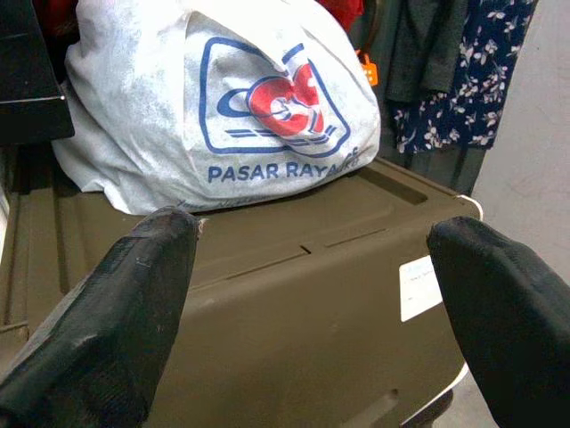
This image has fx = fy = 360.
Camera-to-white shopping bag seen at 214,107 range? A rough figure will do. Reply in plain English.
Its depth is about 310 mm.
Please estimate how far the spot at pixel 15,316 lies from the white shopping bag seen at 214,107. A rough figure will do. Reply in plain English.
That's roughly 205 mm.
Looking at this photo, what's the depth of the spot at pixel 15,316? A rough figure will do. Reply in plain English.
The camera is 196 mm from the spot at pixel 15,316.
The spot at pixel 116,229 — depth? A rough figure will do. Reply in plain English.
303 mm from the camera.
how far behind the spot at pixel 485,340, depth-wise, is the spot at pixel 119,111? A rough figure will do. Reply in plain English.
My estimate is 217 mm.
